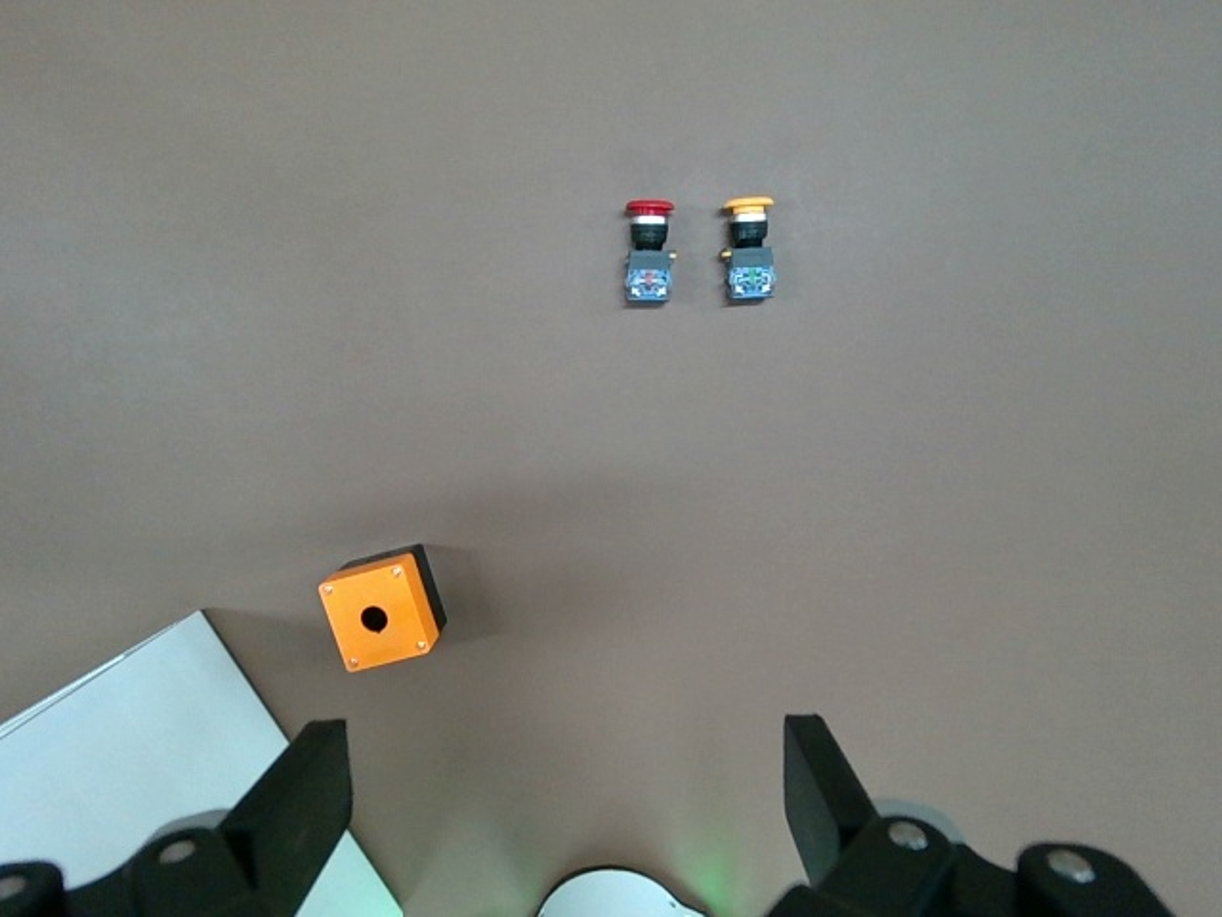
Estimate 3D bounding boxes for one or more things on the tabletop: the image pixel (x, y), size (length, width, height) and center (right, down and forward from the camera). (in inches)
- orange box: [382, 608]; [3.4, 3.2, 2.5]; [-7.3, 4.6, 24.4] in

